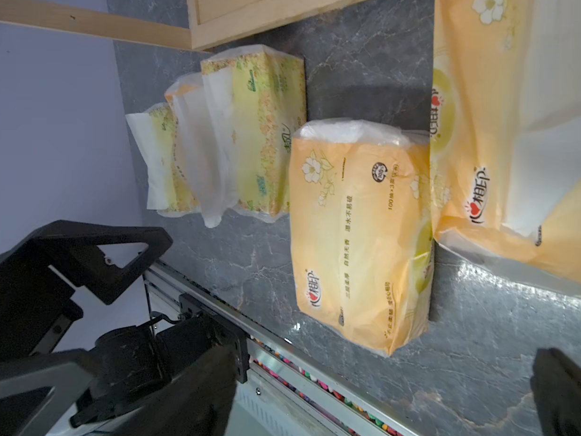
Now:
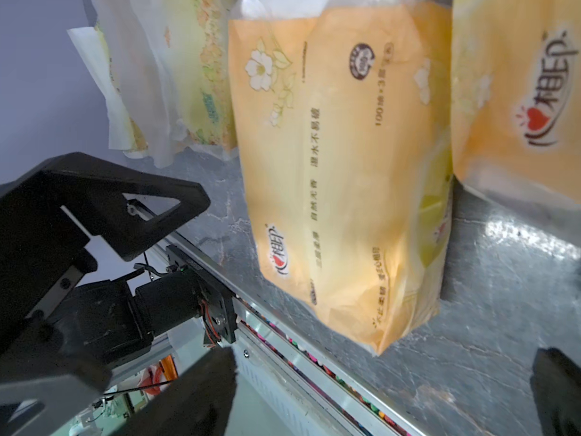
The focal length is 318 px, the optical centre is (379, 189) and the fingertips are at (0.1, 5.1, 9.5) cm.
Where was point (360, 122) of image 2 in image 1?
[378, 206]
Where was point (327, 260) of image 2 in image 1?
[353, 293]
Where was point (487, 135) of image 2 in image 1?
[450, 217]
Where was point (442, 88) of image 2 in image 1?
[424, 191]
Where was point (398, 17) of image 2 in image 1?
[401, 152]
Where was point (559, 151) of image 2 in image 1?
[485, 226]
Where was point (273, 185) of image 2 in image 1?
[316, 243]
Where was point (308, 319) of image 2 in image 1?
[324, 348]
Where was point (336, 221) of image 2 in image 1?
[361, 265]
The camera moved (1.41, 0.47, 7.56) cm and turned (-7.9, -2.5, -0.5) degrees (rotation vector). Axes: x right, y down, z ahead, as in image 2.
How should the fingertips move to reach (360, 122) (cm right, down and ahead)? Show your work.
Match in image 1: (378, 206)
Lens distortion: small, but non-square pixels can throw off triangulation
Depth by eye ~ 10.4 cm
Right of the camera ~ -0.6 cm
Down from the camera ~ -2.0 cm
From the fingertips = (right, down, depth) - fingertips = (-0.6, -2.0, 10.4) - (0.1, 5.1, 9.5) = (-0.7, -7.1, 0.9) cm
Between the fingers? no
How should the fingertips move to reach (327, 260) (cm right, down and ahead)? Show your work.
Match in image 1: (353, 293)
Lens distortion: small
With the camera's turn undone = (353, 293) rotated by (7.9, 2.5, 0.5) degrees = (367, 246)
Disparity in x = 367 - 327 = 40 px
Pixels from centre = 367 - 379 = -12 px
Depth = (focal length * move right - pixels from centre * move ahead) / disparity = (318 * 1.41 - (-12) * 7.56) / 40 = (448.38 - (-90.72)) / 40 = 539.1 / 40 = 13.5 cm
Right of the camera ~ -2.2 cm
Down from the camera ~ 2.8 cm
From the fingertips = (right, down, depth) - fingertips = (-2.2, 2.8, 13.5) - (0.1, 5.1, 9.5) = (-2.3, -2.3, 4.0) cm
Between the fingers? no
